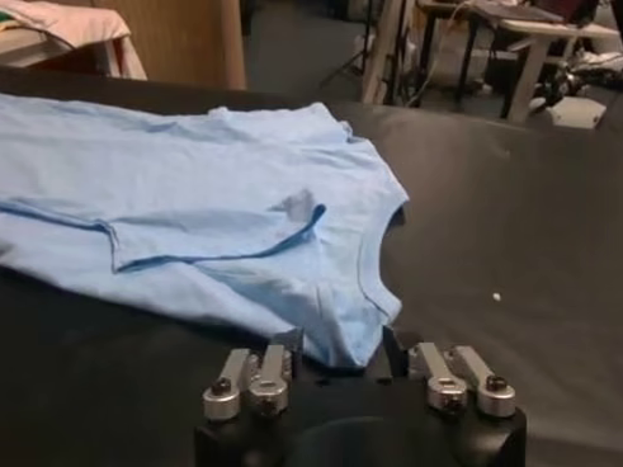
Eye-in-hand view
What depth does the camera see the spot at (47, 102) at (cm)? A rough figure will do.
55cm.
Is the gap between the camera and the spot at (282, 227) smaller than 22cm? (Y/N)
N.
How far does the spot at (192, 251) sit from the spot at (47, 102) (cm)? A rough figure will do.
39cm.
